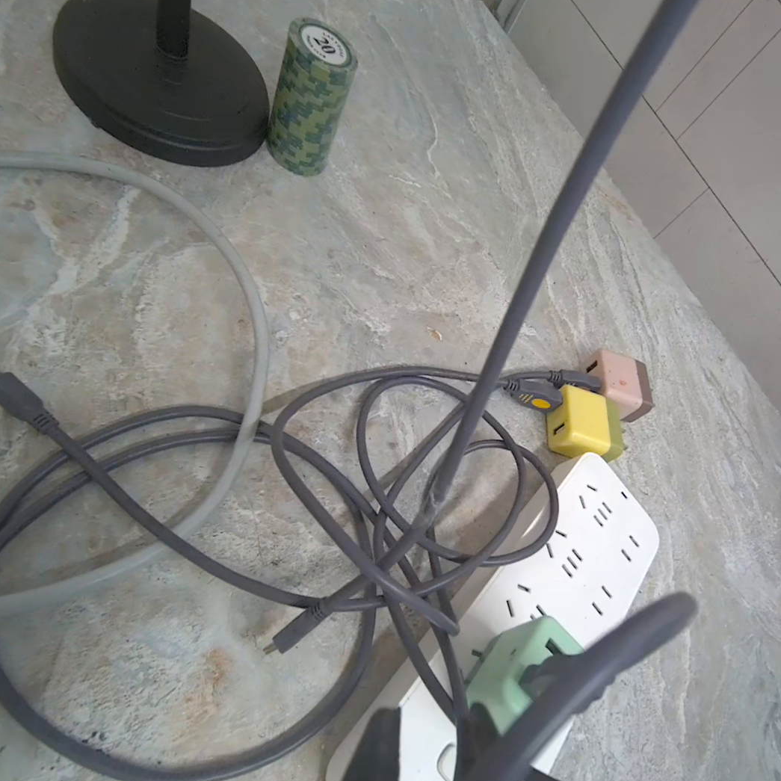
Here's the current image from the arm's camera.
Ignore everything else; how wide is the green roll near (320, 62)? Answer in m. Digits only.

0.039

